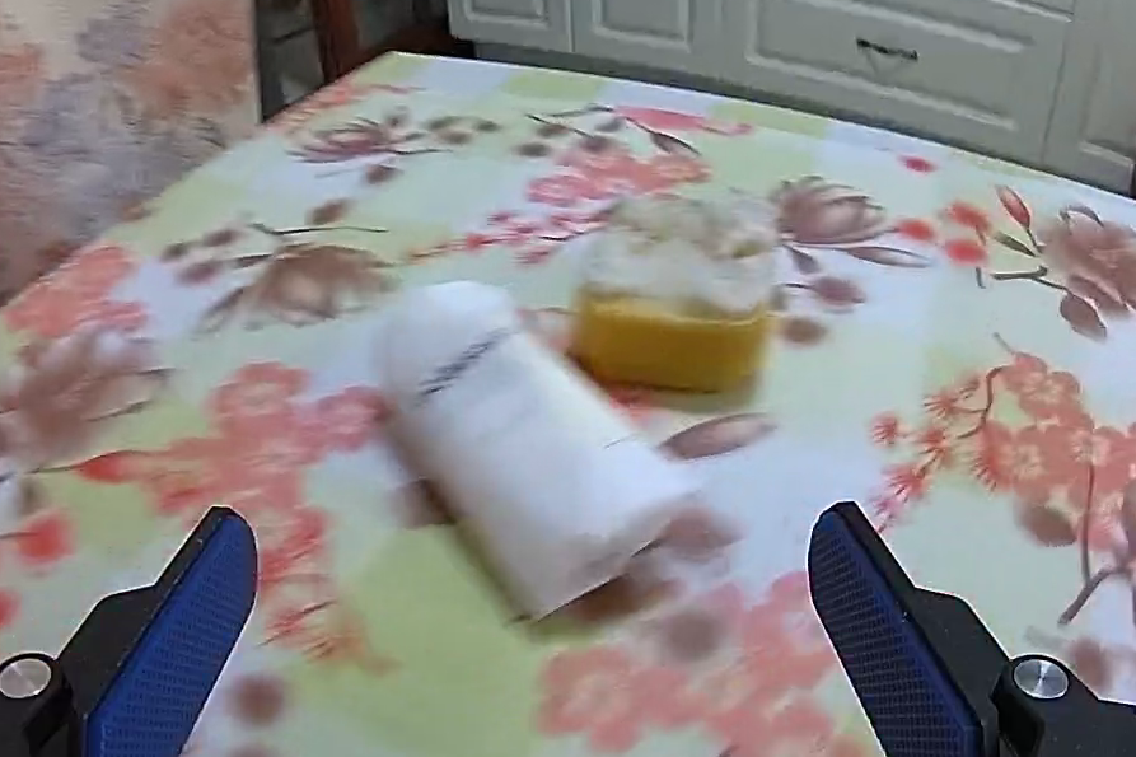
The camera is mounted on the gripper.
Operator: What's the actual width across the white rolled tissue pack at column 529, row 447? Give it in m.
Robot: 0.043 m
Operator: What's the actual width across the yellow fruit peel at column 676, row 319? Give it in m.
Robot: 0.051 m
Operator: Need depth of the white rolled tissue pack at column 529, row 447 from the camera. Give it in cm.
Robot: 16.8 cm
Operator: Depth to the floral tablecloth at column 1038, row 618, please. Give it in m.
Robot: 0.144 m
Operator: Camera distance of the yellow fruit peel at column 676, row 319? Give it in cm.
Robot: 20.3 cm
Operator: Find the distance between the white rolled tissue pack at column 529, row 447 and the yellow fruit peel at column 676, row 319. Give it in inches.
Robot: 2.3 in
